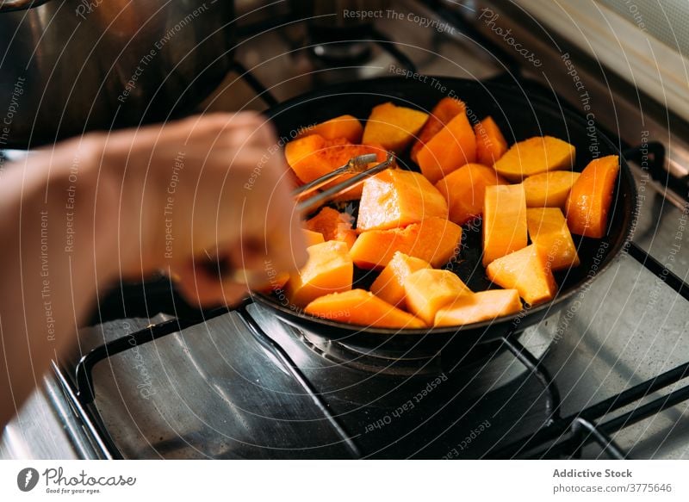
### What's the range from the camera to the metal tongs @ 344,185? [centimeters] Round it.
Approximately 85 cm

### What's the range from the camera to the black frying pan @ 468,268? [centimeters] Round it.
Approximately 83 cm

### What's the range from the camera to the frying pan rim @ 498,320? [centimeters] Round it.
Approximately 71 cm

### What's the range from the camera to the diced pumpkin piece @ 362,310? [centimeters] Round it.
Approximately 77 cm

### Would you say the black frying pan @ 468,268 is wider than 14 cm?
Yes

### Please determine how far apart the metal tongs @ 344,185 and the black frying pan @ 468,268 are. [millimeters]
Approximately 109 mm

